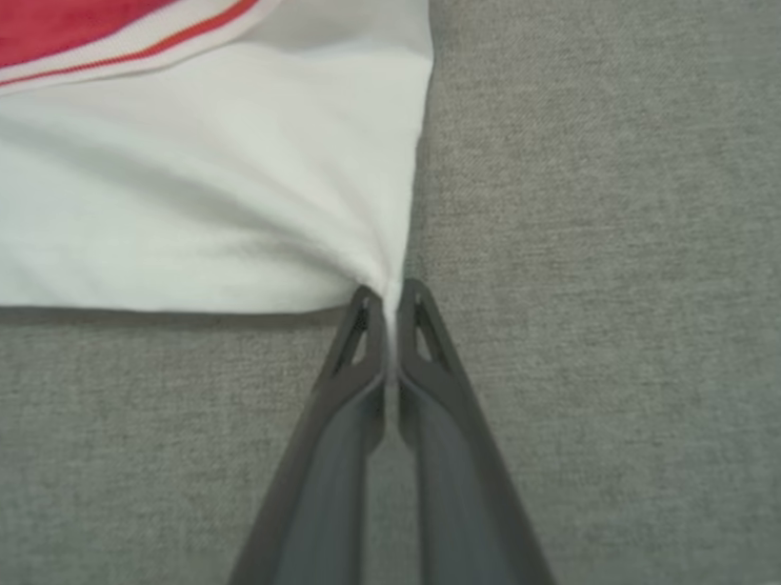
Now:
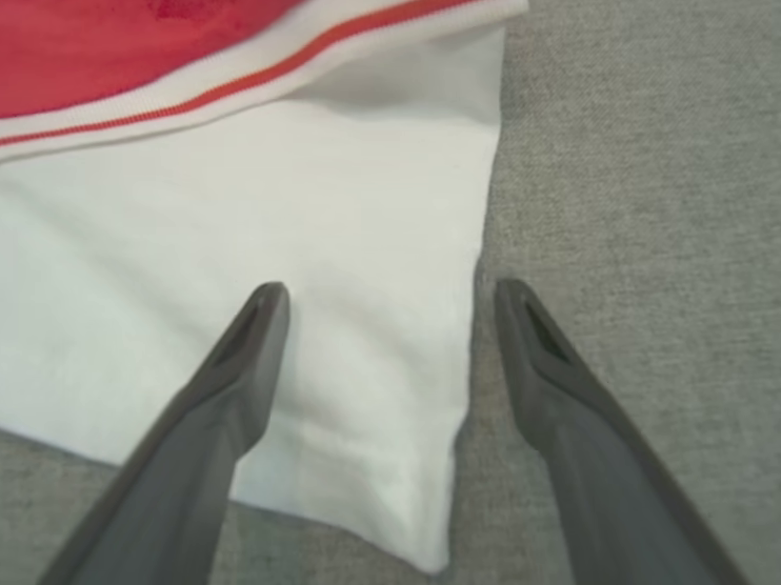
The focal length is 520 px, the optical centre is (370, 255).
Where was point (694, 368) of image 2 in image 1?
[495, 277]
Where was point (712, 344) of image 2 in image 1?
[513, 257]
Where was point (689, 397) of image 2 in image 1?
[488, 300]
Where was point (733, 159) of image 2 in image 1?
[556, 102]
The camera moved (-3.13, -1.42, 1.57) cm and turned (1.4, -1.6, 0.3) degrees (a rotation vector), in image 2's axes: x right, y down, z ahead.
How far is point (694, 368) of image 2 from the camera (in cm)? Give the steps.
Match in image 1: (495, 277)
Lens distortion: small
Corrected for the turn = (495, 277) rotated by (-1.4, 1.6, -0.3) degrees = (511, 289)
Shift in x = 511 - 694 = -183 px
Pixels from centre = 511 - 370 = 141 px
Depth = (focal length · move right - pixels from centre · move ahead) / shift = (520 · (-3.13) - 141 · 1.57) / (-183) = (-1627.6 - 221.37) / (-183) = -1848.97 / (-183) = 10.1 cm
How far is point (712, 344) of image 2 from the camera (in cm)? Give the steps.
Match in image 1: (513, 257)
Lens distortion: small
Corrected for the turn = (513, 257) rotated by (-1.4, 1.6, -0.3) degrees = (529, 269)
Shift in x = 529 - 712 = -183 px
Pixels from centre = 529 - 370 = 159 px
Depth = (focal length · move right - pixels from centre · move ahead) / shift = (520 · (-3.13) - 159 · 1.57) / (-183) = (-1627.6 - 249.63) / (-183) = -1877.23 / (-183) = 10.3 cm
